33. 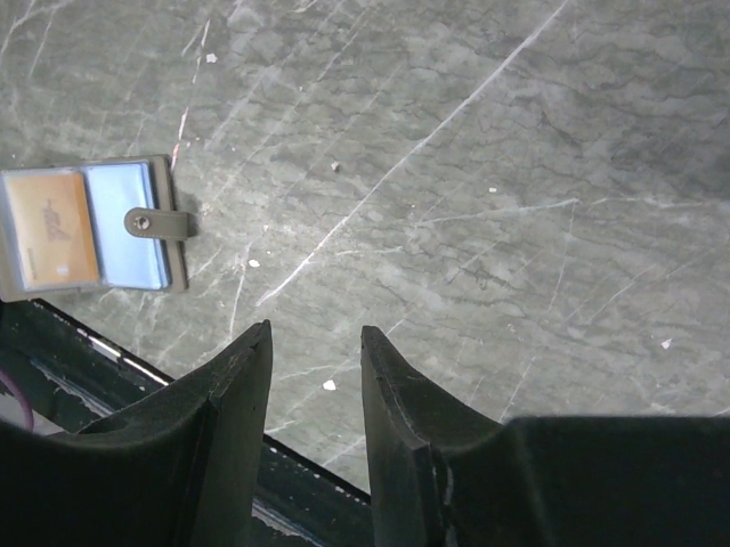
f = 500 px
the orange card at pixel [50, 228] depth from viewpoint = 36.9 cm
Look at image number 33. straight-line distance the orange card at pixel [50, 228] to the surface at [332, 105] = 24.3 cm
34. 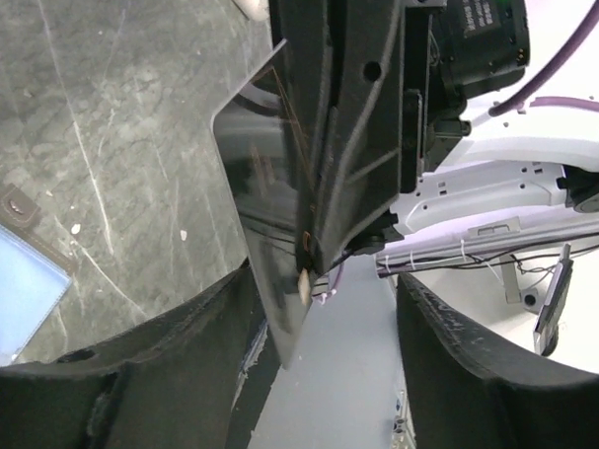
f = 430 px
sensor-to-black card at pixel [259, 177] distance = 14.0 cm
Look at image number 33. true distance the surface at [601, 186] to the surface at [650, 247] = 4.4 cm
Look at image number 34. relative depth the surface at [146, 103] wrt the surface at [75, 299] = 10.0 cm
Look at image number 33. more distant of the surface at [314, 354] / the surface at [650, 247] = the surface at [314, 354]
